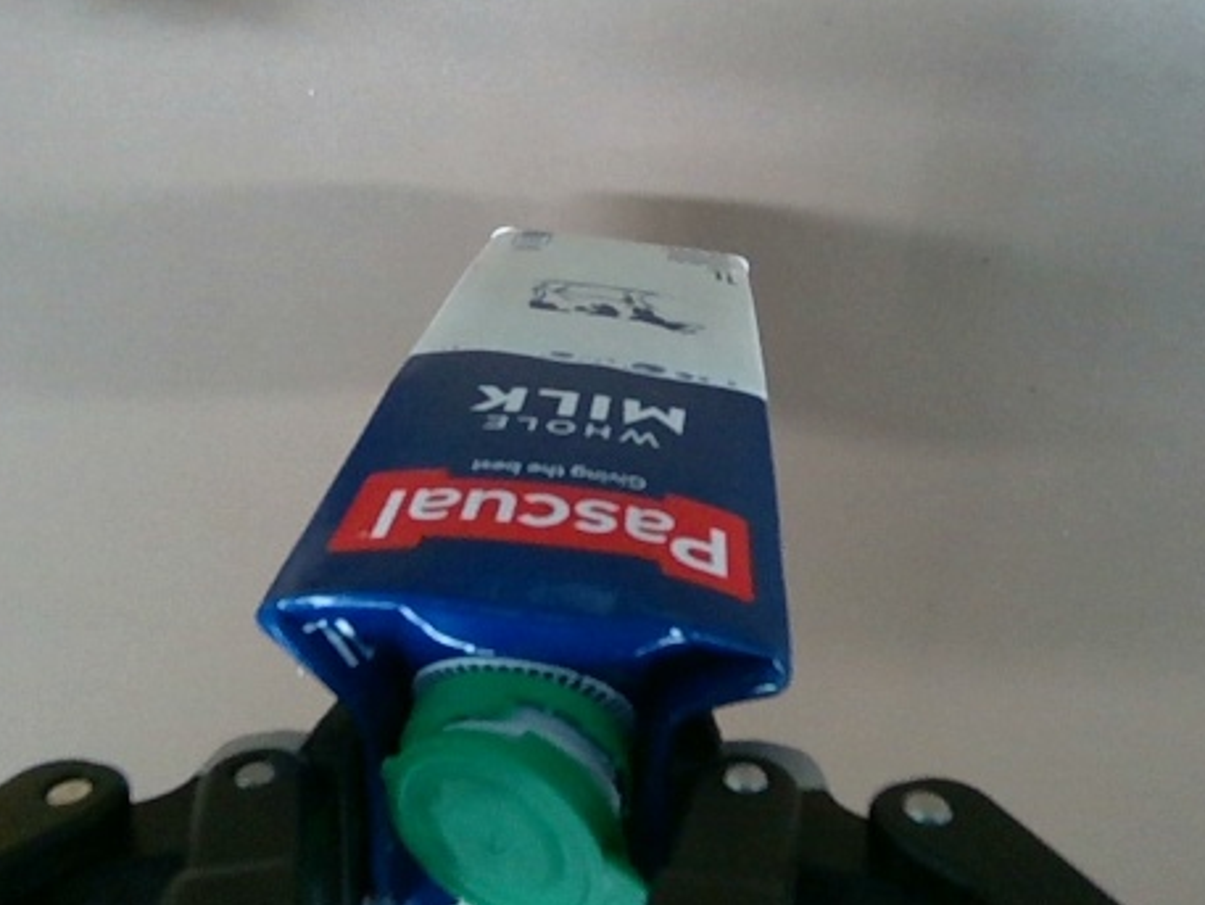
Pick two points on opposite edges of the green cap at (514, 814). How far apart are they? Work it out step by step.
Physical span ~ 2.6 cm
Edges: (397, 827), (617, 804)
Span in the image = sqrt((617 - 397)**2 + (827 - 804)**2) = 221 px
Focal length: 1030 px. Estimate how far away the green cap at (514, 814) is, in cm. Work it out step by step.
Distance = focal length * physical span / span in the image = 1030 * 2.6 / 221 = 12.1 cm
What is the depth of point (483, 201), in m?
0.40
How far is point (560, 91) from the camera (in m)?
0.38
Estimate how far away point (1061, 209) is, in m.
0.39
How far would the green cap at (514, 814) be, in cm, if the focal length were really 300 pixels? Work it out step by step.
Distance = focal length * physical span / span in the image = 300 * 2.6 / 221 = 3.5 cm
